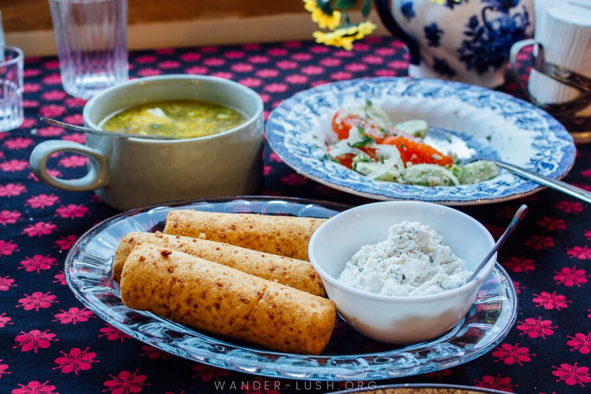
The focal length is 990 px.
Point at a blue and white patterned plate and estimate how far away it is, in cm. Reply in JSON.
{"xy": [440, 111], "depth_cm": 81.8}
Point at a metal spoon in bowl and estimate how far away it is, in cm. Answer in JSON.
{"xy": [101, 132], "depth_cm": 67.3}
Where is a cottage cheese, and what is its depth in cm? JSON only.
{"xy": [406, 263], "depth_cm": 55.3}
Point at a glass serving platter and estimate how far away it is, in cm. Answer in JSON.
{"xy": [264, 360], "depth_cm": 52.1}
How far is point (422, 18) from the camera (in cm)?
88.0
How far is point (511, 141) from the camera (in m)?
0.760
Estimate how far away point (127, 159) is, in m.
0.672
